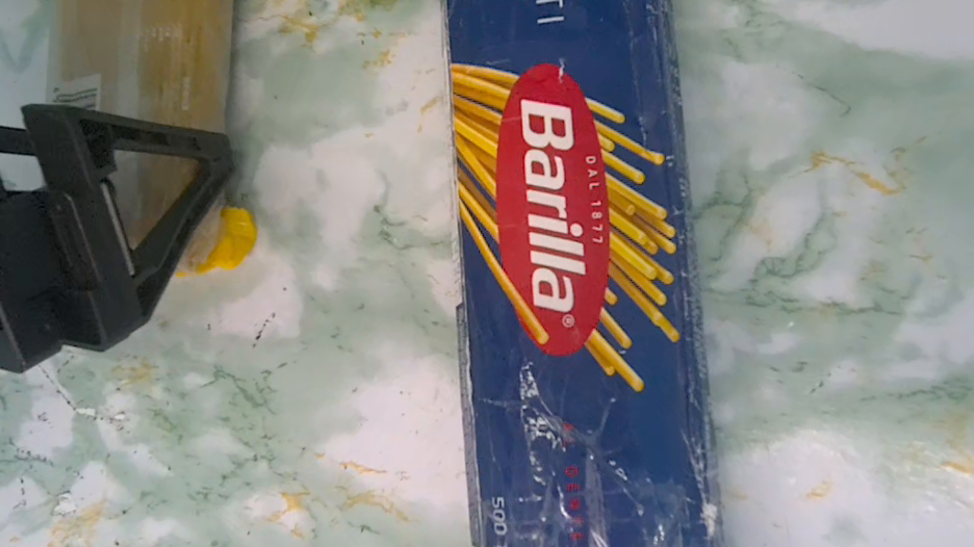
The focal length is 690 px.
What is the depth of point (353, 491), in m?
0.251
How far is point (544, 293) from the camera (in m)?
0.198
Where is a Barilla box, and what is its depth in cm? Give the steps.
Location: (578, 321)
Endpoints: (464, 283), (692, 261)
Apparent size = √((692 − 464)² + (283 − 261)²) = 229 px
Real size ≈ 6.6 cm
Distance = focal length × real size / apparent size = 690 × 6.6 / 229 = 19.9 cm
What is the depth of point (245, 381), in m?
0.271
